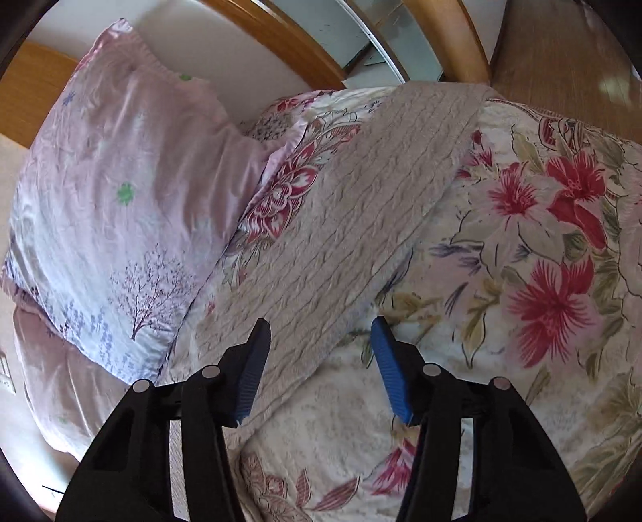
Check: the sleeve at pixel [361, 209] nearer than 20 centimeters to camera? True or false?
True.
Which one is more distant from the lens: the spot at pixel [209, 437] or the spot at pixel [397, 125]?
The spot at pixel [397, 125] sits farther back.
Please tell me the depth of the spot at pixel [339, 387] as seen from the camera.
Depth: 11.2 centimeters.
Which sits further from the lens, the spot at pixel [396, 262] or the spot at pixel [268, 298]?
The spot at pixel [268, 298] is the more distant one.
Looking from the camera, how much further away is the spot at pixel [356, 355] than the spot at pixel [204, 452]?
Something like 7.1 centimeters.
